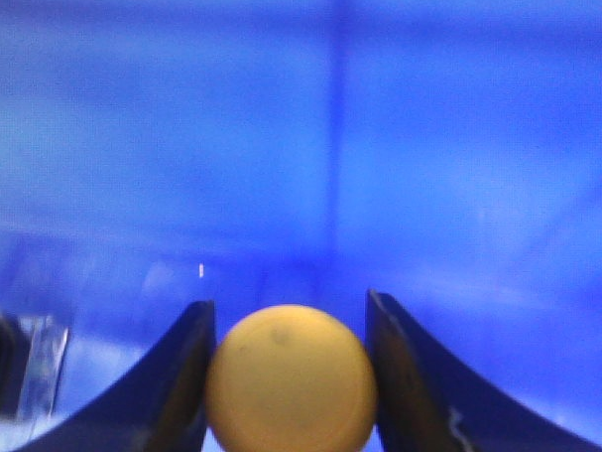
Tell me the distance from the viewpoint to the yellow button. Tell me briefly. About 9.5 cm.
